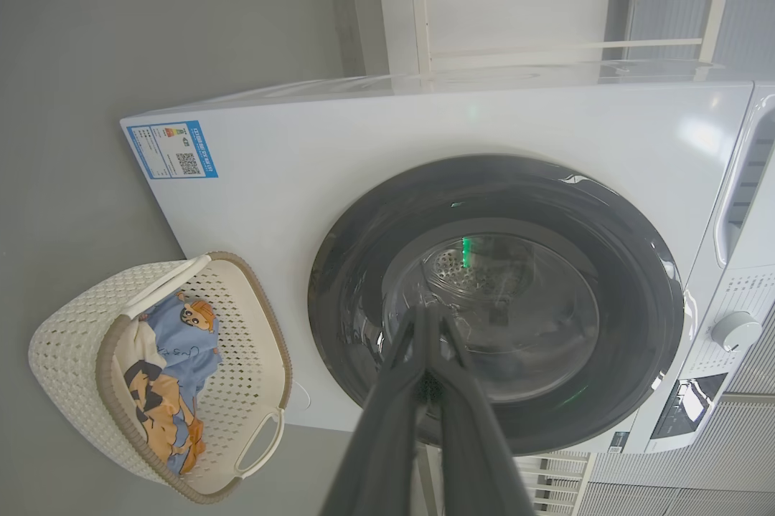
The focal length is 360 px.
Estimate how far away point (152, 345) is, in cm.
40.6
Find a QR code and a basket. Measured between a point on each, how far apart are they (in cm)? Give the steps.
QR code: pixel (186, 158), depth ~ 39.8 cm
Basket: pixel (244, 395), depth ~ 53.7 cm
Gap in the image plane ~ 32.4 cm
Depth gap = 53.7 - 39.8 = 13.9 cm
Straight-line distance = sqrt(gap in the image plane**2 + depth gap**2) = sqrt(32.4**2 + 13.9**2) = 35.3 cm
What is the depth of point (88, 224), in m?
0.38
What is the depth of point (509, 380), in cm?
55.5
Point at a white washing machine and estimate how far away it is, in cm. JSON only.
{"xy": [578, 199], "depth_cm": 34.7}
